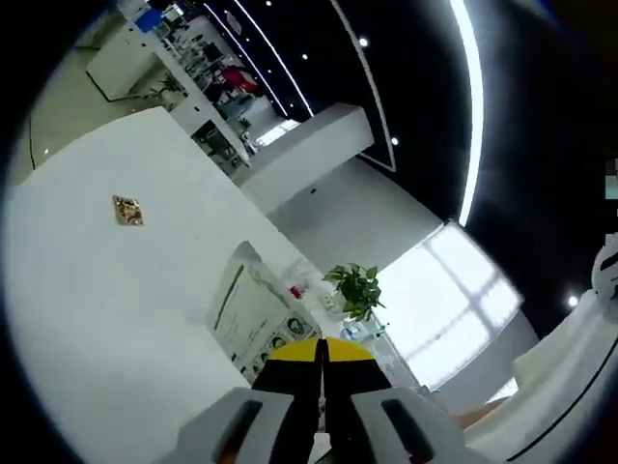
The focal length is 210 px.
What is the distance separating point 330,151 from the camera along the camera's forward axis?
107.05 inches

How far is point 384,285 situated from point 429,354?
108.7 centimetres

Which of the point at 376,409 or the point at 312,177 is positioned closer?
the point at 376,409

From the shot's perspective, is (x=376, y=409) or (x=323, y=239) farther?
(x=323, y=239)

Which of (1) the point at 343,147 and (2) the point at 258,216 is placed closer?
(2) the point at 258,216

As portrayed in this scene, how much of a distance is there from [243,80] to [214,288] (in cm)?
494.5

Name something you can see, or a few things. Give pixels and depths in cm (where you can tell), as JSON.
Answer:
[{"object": "bright window", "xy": [454, 300]}, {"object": "small square tile", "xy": [126, 210]}, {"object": "green potted plant", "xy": [357, 288], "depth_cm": 110.1}, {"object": "white display sign", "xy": [249, 314]}]

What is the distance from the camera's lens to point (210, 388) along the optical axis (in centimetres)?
19.9

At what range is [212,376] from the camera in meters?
0.219

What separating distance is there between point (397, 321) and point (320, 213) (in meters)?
2.107

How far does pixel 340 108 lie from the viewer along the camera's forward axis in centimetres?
265.2

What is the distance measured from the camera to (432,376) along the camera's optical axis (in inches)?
68.74

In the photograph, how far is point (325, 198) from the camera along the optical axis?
11.644 ft

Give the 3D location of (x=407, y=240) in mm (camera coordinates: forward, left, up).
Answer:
(2684, -1267, 63)

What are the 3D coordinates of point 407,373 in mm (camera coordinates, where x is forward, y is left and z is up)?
(1820, -1023, -1464)

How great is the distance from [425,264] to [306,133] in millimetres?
2416

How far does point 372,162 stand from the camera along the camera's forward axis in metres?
3.651

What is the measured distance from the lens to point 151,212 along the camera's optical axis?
0.289 meters
